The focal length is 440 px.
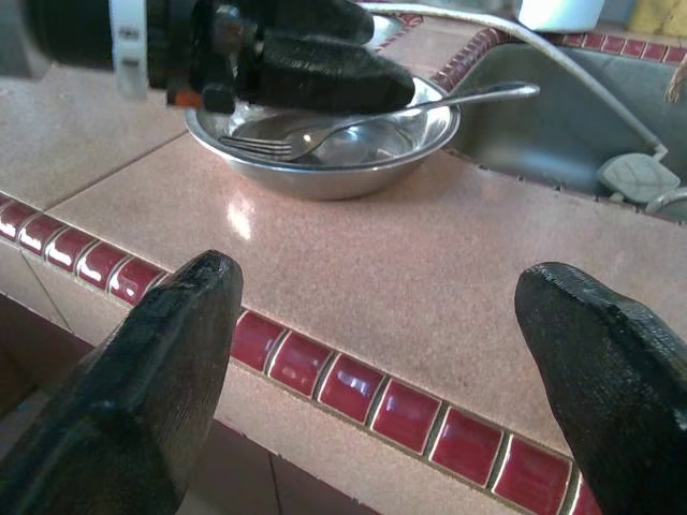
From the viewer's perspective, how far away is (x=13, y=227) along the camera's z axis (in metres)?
0.198

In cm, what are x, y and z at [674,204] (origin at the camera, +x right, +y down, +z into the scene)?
(31.1, -4.3, 40.6)

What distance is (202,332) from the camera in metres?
0.075

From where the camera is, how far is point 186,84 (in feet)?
0.473

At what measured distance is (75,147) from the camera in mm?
249

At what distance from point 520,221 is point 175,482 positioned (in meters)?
0.188

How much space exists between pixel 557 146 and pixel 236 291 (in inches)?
20.57

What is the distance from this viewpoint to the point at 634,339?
0.065m

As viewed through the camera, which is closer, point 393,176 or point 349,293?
point 349,293

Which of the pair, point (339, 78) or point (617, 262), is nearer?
point (339, 78)

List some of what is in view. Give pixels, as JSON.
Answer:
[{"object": "fork", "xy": [366, 119]}]

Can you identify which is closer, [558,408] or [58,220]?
[558,408]

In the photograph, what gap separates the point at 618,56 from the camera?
0.451 metres

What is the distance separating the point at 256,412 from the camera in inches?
6.44

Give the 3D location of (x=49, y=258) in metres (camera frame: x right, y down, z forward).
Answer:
(-0.129, 0.003, 0.188)

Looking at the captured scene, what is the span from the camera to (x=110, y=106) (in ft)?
0.956

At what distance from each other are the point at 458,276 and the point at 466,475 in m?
0.078

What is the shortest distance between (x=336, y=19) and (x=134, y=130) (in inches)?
6.06
